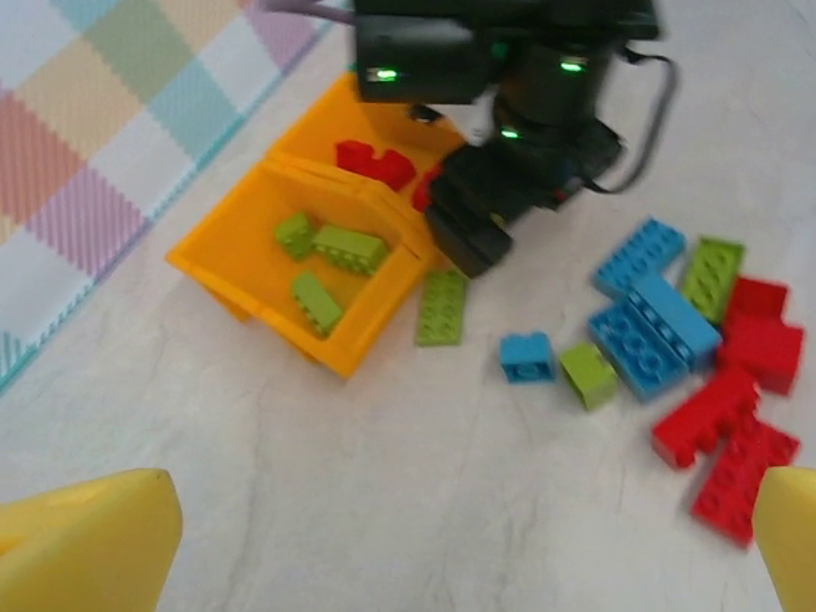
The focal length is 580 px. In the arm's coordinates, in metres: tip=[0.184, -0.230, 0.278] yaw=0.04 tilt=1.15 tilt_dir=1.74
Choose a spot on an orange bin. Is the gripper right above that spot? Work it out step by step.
Orange bin: at (230, 253)
Where the gripper would land: below the picture
Offset right in the picture ≈ -0.263 m
Offset up in the picture ≈ 0.295 m
Picture right, in the arm's axes = (cos(yaw), sin(yaw)) = (cos(0.04), sin(0.04)) = (0.999, 0.040)
Picture up, in the arm's axes = (-sin(yaw), cos(yaw)) = (-0.040, 0.999)
Move = offset right · picture right + offset up · picture up = -0.263 · (0.999, 0.040) + 0.295 · (-0.040, 0.999) = (-0.275, 0.284) m
Target = tip + move = (0.184, -0.230) + (-0.275, 0.284) = (-0.091, 0.054) m
Distance to move = √((-0.275)² + 0.284²) = 0.395 m
Lined up (within 0.02 m)? 0.395 ≥ 0.02, so no
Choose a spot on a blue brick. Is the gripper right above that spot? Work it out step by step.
Blue brick: at (655, 243)
Where the gripper would land: below the picture
Offset right in the picture ≈ 0.073 m
Offset up in the picture ≈ 0.240 m
Picture right, in the arm's axes = (cos(yaw), sin(yaw)) = (cos(0.04), sin(0.04)) = (0.999, 0.040)
Picture up, in the arm's axes = (-sin(yaw), cos(yaw)) = (-0.040, 0.999)
Move = offset right · picture right + offset up · picture up = 0.073 · (0.999, 0.040) + 0.240 · (-0.040, 0.999) = (0.063, 0.243) m
Target = tip + move = (0.184, -0.230) + (0.063, 0.243) = (0.247, 0.013) m
Distance to move = √(0.063² + 0.243²) = 0.251 m
Lined up (within 0.02 m)? 0.251 ≥ 0.02, so no
